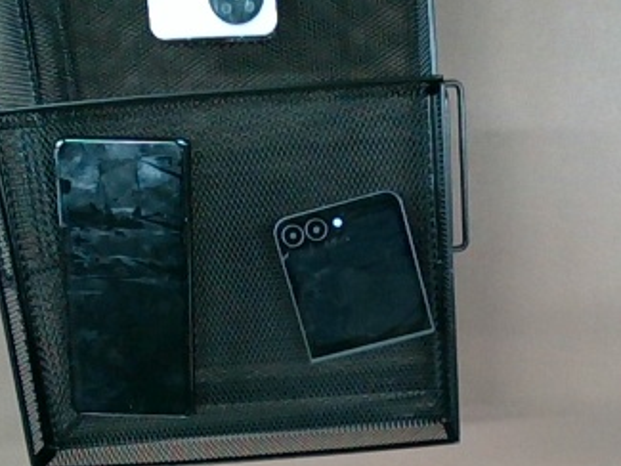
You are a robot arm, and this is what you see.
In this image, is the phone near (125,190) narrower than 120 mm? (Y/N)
Y.
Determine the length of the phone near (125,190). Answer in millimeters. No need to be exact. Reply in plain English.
Along its longest axis, the phone near (125,190) measures 152 mm.
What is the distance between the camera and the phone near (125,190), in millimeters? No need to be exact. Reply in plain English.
The phone near (125,190) appears at a camera distance of 392 mm.
